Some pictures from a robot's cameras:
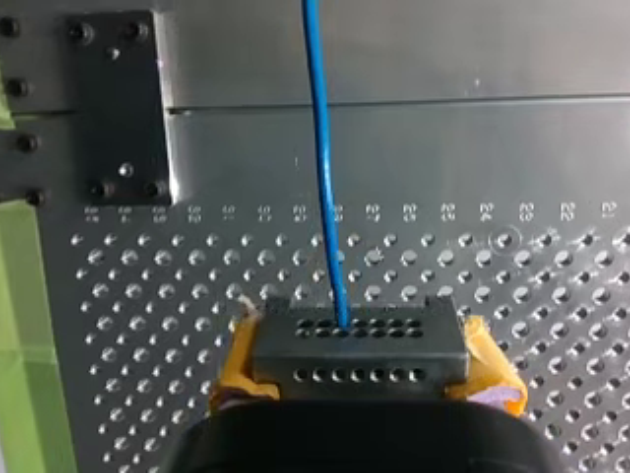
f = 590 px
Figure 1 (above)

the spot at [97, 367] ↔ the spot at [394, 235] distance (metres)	0.200
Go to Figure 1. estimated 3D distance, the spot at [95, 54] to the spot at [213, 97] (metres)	0.065
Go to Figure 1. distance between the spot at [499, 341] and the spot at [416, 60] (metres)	0.156
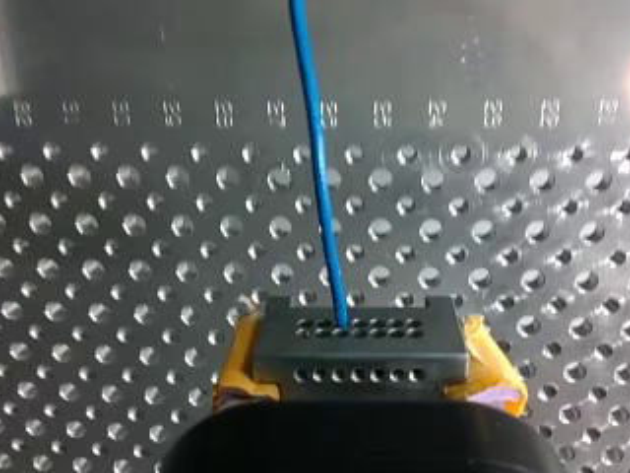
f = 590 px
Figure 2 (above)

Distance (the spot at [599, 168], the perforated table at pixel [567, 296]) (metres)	0.051
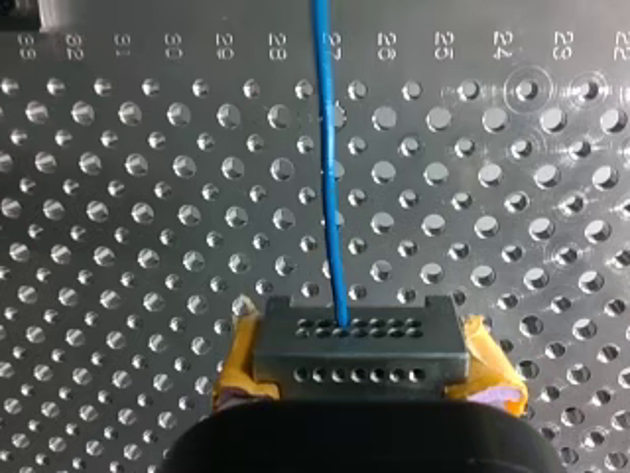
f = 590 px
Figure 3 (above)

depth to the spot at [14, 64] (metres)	0.243
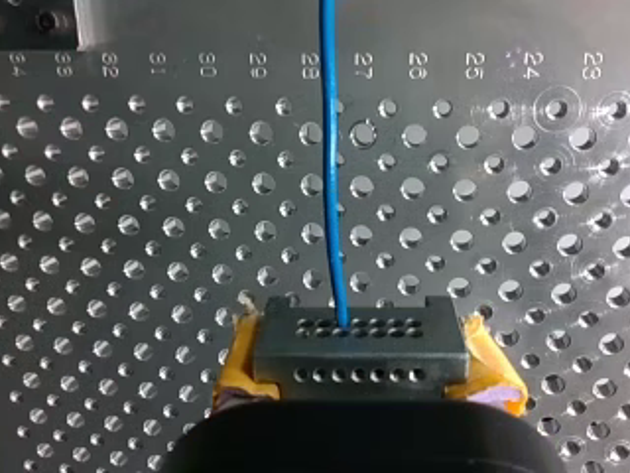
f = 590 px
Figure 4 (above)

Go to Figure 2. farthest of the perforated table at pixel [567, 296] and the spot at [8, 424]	spot at [8, 424]
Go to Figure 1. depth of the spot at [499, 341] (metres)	0.321
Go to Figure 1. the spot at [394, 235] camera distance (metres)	0.321
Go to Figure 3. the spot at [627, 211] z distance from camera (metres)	0.213
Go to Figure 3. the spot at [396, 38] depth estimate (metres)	0.210
